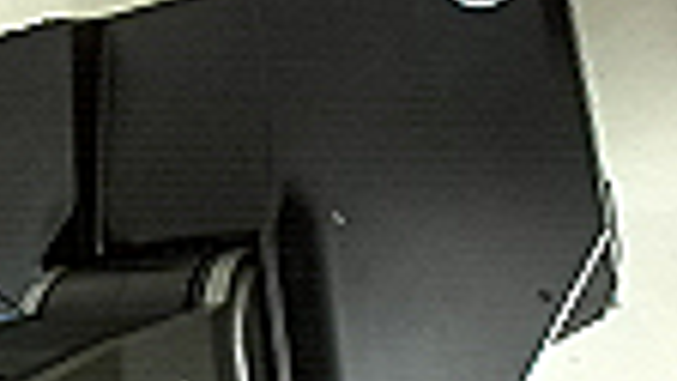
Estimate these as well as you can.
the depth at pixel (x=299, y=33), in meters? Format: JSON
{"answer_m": 0.425}
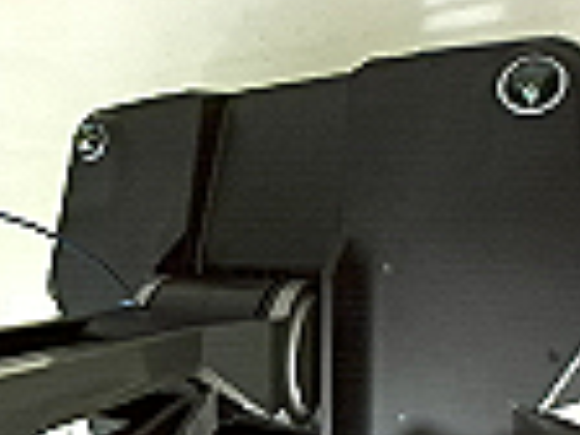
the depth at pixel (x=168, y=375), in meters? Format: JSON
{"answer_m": 0.296}
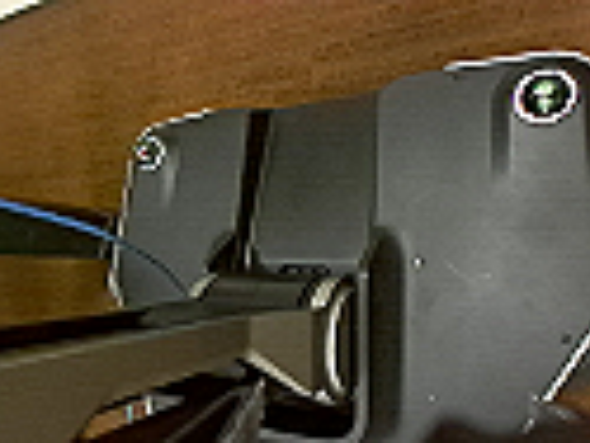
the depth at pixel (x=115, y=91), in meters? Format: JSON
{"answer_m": 1.086}
